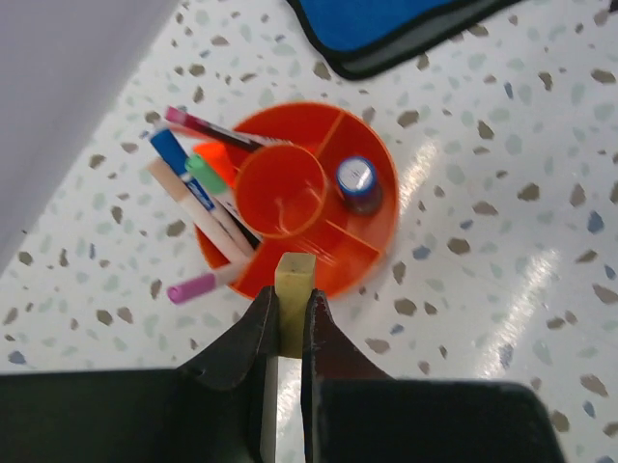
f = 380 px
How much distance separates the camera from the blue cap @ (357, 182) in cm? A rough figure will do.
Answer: 26cm
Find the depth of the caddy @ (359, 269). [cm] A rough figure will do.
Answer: 26cm
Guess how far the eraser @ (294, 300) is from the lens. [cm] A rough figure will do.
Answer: 13cm
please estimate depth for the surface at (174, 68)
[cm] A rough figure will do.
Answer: 41cm
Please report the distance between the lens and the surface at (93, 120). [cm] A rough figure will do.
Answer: 42cm
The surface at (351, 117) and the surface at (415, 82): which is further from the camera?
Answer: the surface at (415, 82)
